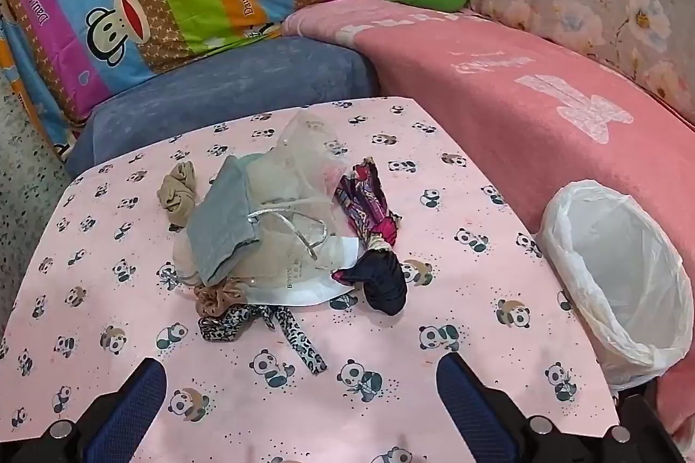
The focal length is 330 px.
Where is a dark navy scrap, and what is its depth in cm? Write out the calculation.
Position in the image: (381, 282)
Opposite edges: (357, 260), (406, 298)
Size in pixels = sqrt((406 - 357)^2 + (298 - 260)^2) = 62 px
Physical size: about 4.9 cm
Depth = focal length * physical size / size in pixels = 330 * 4.9 / 62 = 26.1 cm
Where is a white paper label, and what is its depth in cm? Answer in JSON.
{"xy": [297, 288], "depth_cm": 28.1}
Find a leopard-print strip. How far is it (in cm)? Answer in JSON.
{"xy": [291, 341], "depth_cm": 26.7}
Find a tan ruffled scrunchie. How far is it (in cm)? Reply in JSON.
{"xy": [216, 298], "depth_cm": 28.3}
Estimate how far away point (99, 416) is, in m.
0.072
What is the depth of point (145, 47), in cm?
75.2
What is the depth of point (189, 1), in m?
0.710
